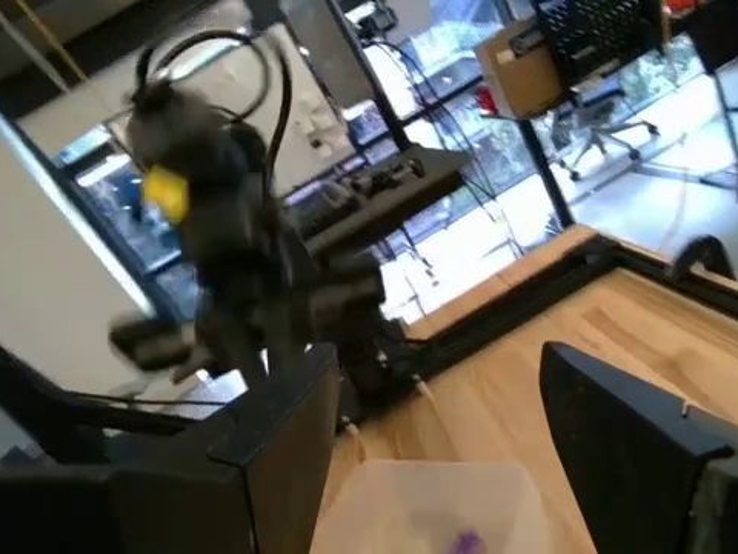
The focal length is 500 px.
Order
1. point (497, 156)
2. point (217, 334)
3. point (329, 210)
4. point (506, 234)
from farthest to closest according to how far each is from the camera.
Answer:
1. point (497, 156)
2. point (506, 234)
3. point (329, 210)
4. point (217, 334)

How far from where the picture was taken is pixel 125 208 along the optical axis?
341.0cm

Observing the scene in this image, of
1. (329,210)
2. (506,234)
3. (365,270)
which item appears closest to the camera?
(365,270)

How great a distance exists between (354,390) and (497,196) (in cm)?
296.6

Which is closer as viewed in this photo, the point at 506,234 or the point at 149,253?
the point at 506,234

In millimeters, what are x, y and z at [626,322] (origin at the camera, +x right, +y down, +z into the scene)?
(292, 51, 547)

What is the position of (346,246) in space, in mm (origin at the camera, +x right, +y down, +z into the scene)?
(-43, -61, 1024)

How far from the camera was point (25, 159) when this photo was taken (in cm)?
312.8

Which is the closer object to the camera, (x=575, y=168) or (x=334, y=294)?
(x=334, y=294)

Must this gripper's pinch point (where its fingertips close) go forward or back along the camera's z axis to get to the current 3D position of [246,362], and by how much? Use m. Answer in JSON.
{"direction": "forward", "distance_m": 0.205}

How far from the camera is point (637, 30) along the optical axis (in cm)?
196.7

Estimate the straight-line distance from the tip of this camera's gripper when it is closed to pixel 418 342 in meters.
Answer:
0.610

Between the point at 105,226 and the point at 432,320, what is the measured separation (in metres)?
3.283

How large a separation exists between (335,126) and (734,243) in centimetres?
211.4

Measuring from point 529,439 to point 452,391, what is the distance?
14.6 centimetres

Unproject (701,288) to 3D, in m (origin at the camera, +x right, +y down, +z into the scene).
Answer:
(0.358, 0.012, 0.512)

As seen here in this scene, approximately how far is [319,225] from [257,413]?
105.2cm

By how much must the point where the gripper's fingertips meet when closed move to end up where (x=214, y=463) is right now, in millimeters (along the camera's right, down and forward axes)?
(-35, 3, -50)

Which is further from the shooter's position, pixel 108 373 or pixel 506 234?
pixel 108 373

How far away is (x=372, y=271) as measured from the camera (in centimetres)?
38.1

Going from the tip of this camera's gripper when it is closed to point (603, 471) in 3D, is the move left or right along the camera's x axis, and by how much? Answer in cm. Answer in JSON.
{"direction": "right", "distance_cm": 2.0}

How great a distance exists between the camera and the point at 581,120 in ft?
10.404

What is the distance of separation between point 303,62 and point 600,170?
1987 mm

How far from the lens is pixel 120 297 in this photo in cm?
336.7

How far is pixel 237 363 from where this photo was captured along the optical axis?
0.316 m

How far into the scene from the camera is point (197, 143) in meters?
0.326

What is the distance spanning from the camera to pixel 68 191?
3346 mm
